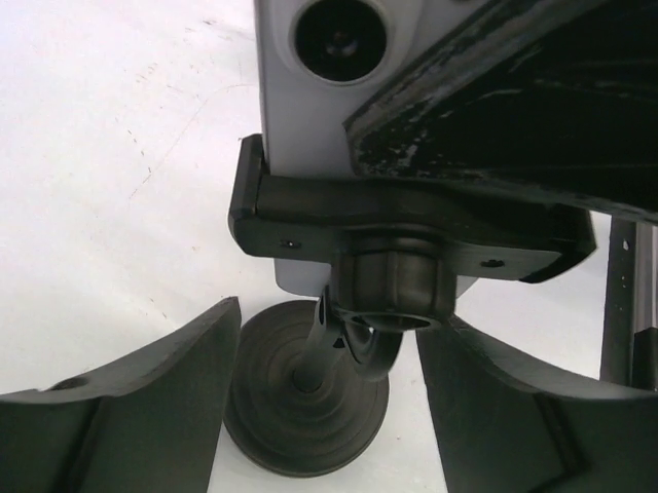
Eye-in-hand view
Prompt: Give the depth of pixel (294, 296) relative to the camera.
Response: I'd estimate 29.9 cm.

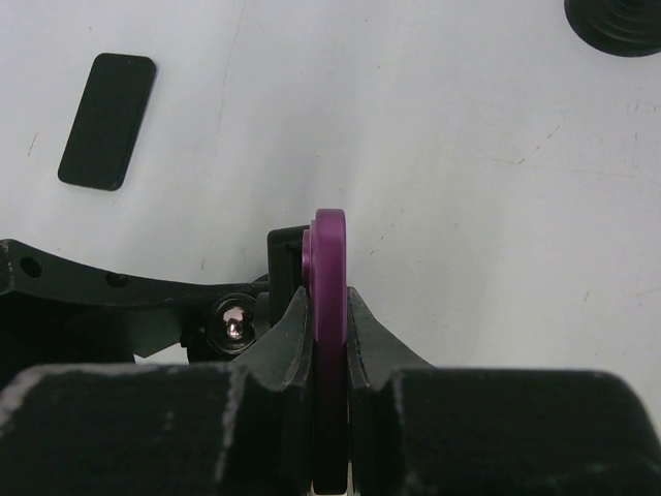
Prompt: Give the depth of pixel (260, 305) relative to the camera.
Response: I'd estimate 17.5 cm.

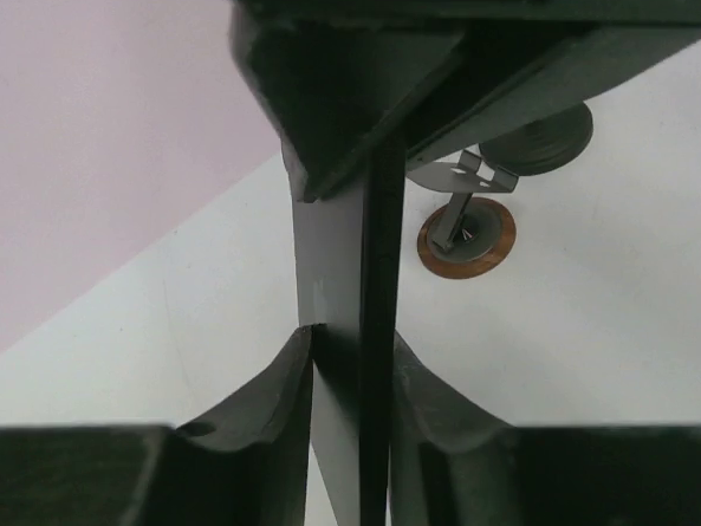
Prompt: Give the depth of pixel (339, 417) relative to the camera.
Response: I'd estimate 11.8 cm.

